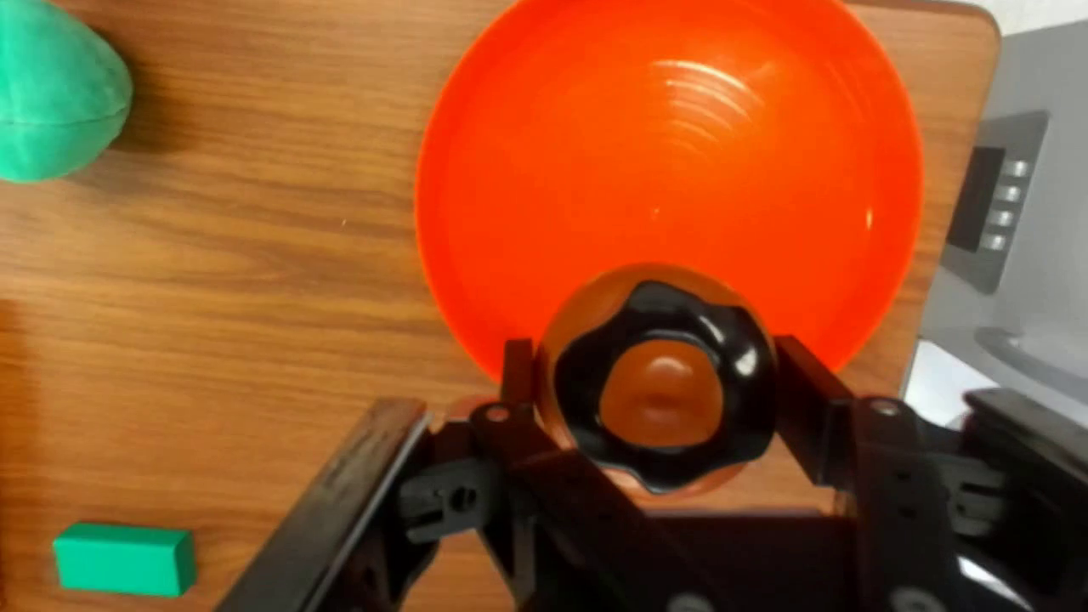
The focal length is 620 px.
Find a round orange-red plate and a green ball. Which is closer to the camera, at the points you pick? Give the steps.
Round orange-red plate: pixel (682, 133), depth ≈ 23.5 cm
Green ball: pixel (65, 82), depth ≈ 20.6 cm
Comparison: 20.6 < 23.5
Answer: green ball
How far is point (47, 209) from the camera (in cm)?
26.3
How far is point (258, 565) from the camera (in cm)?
8.4
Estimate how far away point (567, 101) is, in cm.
23.4
